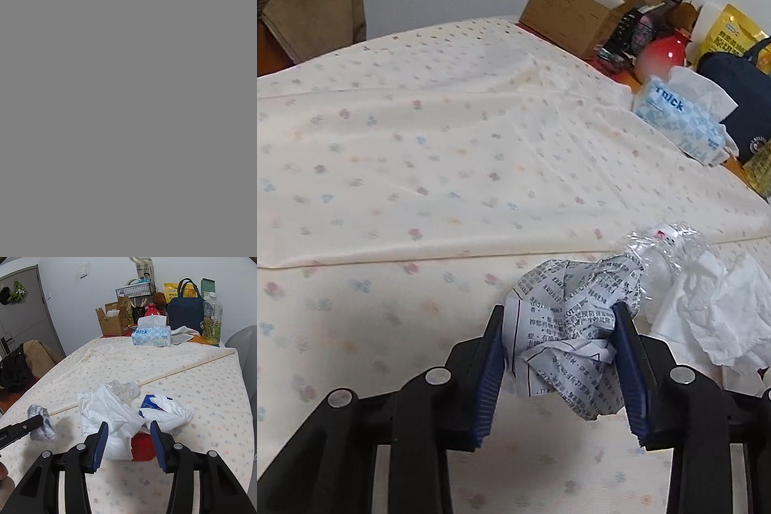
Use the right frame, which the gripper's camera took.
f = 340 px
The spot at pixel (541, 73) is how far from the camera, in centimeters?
Around 36.9 cm.
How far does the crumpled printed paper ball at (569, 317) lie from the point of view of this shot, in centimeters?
It's about 10.3 cm away.
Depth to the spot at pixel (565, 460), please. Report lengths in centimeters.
I'd estimate 14.7 cm.
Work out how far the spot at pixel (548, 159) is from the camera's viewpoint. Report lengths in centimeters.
That's 28.1 cm.
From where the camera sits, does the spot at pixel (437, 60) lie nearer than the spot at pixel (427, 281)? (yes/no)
no
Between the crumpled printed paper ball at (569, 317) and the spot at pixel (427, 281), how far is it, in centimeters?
It's about 9.8 cm.
